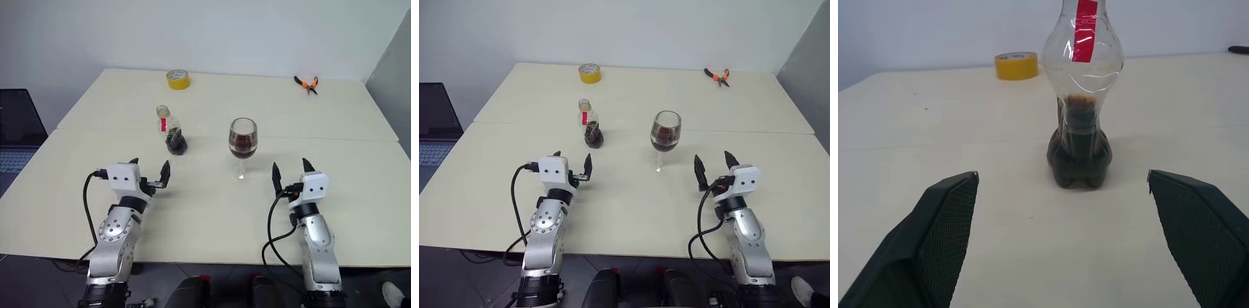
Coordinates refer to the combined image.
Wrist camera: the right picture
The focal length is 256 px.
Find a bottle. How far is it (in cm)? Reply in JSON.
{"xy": [1082, 96], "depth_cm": 17.0}
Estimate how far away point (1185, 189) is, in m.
0.08
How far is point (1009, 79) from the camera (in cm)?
50.1
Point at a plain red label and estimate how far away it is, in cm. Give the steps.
Position in the image: (1085, 31)
Endpoints: (1074, 30), (1095, 31)
Apparent size = √((1095 - 1074)² + (31 - 30)²) = 21 px
True size ≈ 1.2 cm
Depth = focal length × true size / apparent size = 256 × 1.2 / 21 = 14.6 cm
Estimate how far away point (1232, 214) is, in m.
0.07
